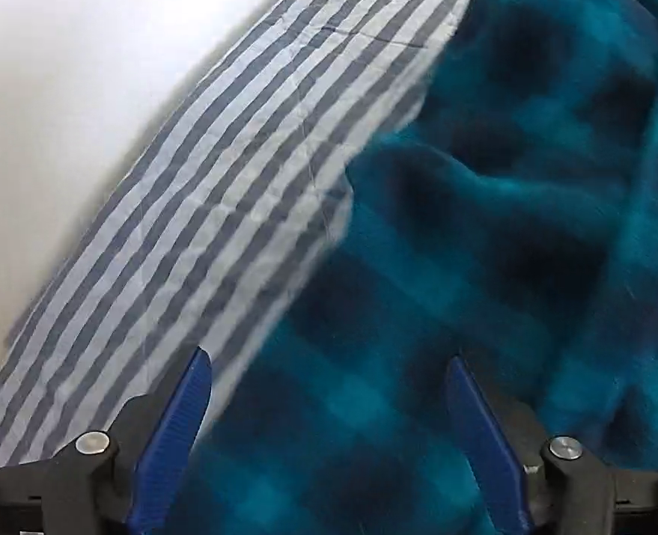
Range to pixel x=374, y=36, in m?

0.276m

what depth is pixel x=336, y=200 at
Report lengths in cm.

23.8cm

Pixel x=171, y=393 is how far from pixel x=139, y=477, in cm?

2.8cm

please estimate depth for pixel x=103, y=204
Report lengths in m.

0.326m

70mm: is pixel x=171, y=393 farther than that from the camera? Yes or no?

Yes

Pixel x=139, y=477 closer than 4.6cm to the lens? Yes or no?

No

